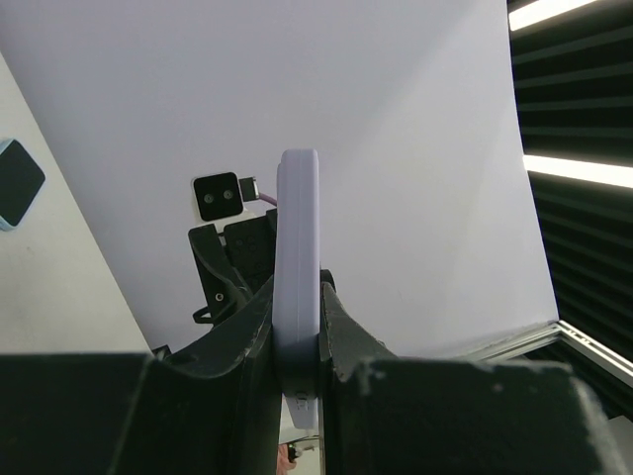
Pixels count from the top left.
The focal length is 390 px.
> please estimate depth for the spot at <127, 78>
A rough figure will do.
70 cm
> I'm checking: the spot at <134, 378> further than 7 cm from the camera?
nope
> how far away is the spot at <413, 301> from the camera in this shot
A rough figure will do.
93 cm
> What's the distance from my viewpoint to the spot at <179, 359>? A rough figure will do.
7 cm
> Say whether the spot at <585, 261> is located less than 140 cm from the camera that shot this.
nope
